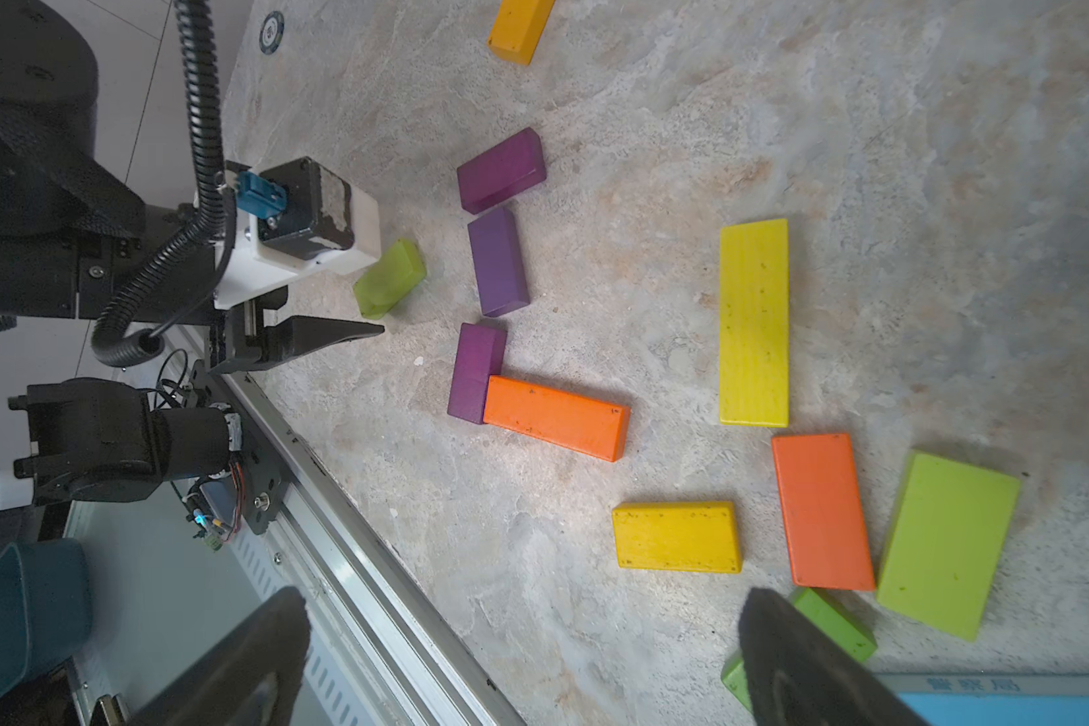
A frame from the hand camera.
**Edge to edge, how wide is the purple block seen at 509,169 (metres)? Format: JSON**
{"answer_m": 0.034}

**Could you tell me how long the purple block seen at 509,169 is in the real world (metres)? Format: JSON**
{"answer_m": 0.064}

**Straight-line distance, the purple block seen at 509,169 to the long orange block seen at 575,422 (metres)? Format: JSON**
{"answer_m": 0.158}

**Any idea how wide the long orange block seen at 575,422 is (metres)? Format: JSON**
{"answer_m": 0.029}

